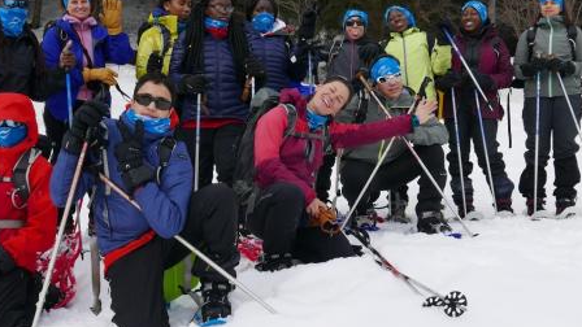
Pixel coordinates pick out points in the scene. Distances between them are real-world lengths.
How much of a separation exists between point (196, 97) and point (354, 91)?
1.18 meters

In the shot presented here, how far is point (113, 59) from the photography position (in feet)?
16.9

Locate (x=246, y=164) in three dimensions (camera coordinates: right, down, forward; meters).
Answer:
(-0.29, 0.00, 4.43)

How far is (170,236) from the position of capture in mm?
3579

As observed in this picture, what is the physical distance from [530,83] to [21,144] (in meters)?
4.14

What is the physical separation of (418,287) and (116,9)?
3.10 metres

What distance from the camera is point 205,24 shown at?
5.07 metres

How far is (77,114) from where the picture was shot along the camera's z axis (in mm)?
3416

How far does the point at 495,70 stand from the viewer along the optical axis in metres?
5.86

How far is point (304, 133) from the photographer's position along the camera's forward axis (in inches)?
179

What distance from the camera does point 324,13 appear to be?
16679mm

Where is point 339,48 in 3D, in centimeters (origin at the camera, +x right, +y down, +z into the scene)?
(44, -103, 602)

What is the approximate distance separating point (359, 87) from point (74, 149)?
105 inches

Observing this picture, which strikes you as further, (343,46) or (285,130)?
(343,46)

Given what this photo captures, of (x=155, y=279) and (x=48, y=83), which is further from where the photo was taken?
(x=48, y=83)

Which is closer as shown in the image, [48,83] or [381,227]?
[48,83]

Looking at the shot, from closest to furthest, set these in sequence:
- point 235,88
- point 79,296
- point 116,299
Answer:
point 116,299 → point 79,296 → point 235,88

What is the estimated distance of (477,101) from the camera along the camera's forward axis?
5.83m

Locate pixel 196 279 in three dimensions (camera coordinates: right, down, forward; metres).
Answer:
(-0.56, 0.69, 4.03)

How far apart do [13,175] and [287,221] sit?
1.65 m

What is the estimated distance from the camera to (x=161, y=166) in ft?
12.1

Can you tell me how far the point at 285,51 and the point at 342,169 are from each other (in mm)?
1080

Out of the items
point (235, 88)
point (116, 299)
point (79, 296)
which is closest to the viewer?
point (116, 299)
